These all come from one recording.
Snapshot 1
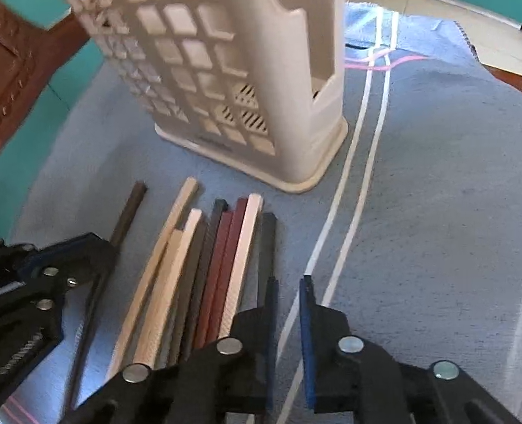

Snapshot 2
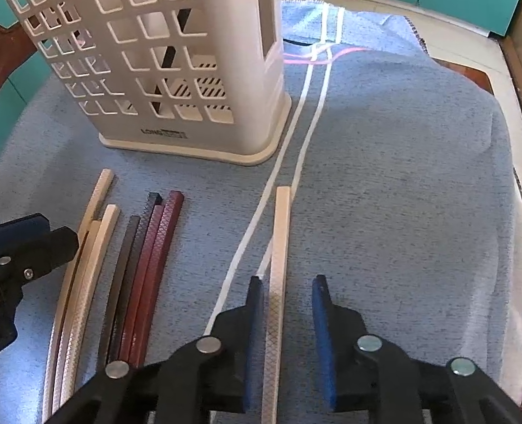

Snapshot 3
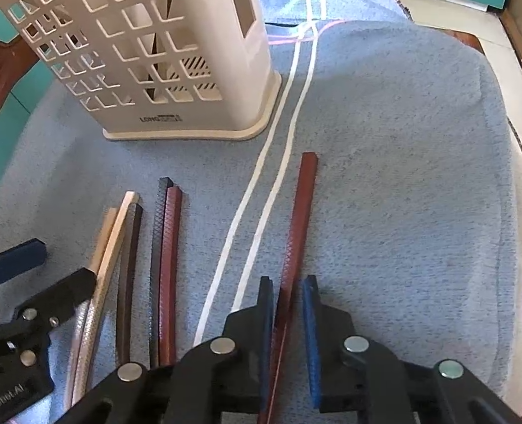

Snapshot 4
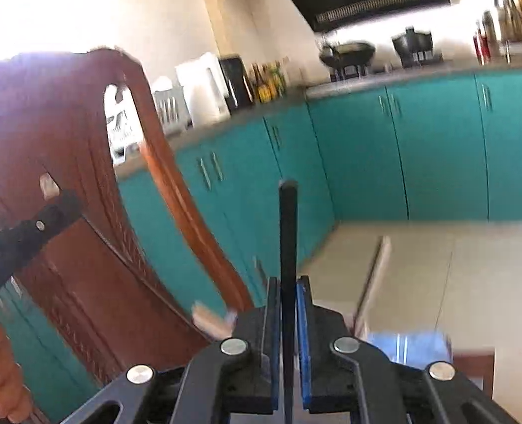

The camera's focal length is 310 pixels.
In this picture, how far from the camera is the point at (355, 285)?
It's 121.0 centimetres away.
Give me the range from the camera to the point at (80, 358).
28.7 centimetres, roughly.
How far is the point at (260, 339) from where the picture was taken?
8.8 centimetres.
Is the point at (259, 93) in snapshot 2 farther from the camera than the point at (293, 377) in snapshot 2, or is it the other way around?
That's the point at (259, 93) in snapshot 2.
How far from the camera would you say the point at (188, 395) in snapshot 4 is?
The depth is 6.2 centimetres.
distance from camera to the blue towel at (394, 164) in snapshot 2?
It's 15.0 centimetres away.
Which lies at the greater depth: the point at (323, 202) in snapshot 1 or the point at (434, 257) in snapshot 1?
The point at (323, 202) in snapshot 1 is deeper.
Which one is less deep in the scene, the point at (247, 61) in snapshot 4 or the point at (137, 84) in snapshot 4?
The point at (137, 84) in snapshot 4, it seems.
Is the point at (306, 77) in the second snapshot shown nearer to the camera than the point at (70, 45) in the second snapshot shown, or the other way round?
The point at (70, 45) in the second snapshot shown is in front.
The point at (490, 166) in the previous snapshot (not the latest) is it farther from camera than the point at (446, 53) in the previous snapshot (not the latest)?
No.
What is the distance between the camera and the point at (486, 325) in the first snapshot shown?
11.8 centimetres.
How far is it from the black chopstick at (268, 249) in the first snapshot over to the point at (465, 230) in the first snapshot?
Close to 11.0 centimetres.
